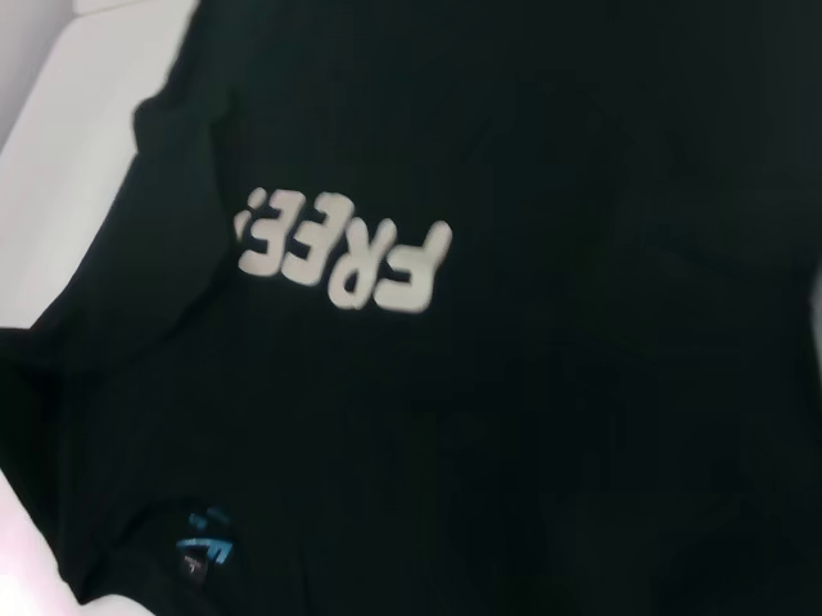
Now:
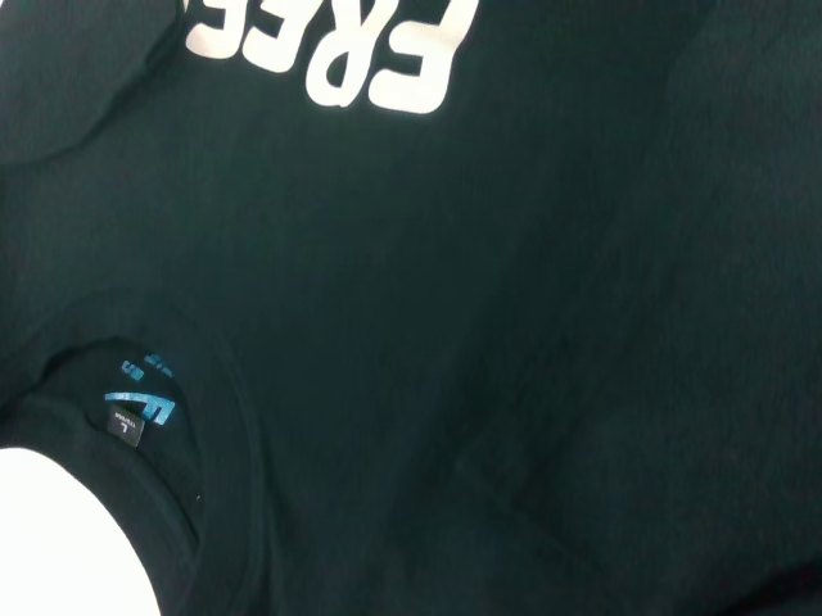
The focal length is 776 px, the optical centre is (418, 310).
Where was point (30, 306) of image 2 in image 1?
[115, 475]
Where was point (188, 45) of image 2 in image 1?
[240, 266]
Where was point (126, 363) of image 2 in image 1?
[192, 515]
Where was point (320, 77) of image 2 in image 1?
[338, 287]
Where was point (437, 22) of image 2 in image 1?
[420, 245]
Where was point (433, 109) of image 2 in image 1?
[422, 307]
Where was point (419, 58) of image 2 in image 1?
[409, 271]
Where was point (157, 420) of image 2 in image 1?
[218, 559]
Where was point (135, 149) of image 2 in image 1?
[201, 346]
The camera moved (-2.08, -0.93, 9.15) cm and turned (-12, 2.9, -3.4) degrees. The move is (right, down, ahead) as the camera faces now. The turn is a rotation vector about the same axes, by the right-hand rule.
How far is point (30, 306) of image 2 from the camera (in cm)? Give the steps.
In image 1: (115, 475)
Lens distortion: small
Without the rotation = (115, 475) rotated by (12, -2.9, 3.4) degrees = (71, 293)
Parallax in x = 71 - 30 = 41 px
Pixels from centre = 71 - 418 = -347 px
Depth = (focal length * move right - pixels from centre * move ahead) / parallax = (776 * (-2.08) - (-347) * 9.15) / 41 = (-1614.08 - (-3175.05)) / 41 = 1560.97 / 41 = 38.1 cm
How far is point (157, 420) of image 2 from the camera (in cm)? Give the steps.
In image 1: (218, 559)
Lens distortion: small
Without the rotation = (218, 559) rotated by (12, -2.9, 3.4) degrees = (175, 378)
Parallax in y = 378 - 420 = -42 px
Pixels from centre = 378 - 310 = 68 px
Depth = (focal length * move down - pixels from centre * move ahead) / parallax = (776 * (-0.93) - 68 * 9.15) / (-42) = (-721.68 - 622.2) / (-42) = -1343.88 / (-42) = 32.0 cm
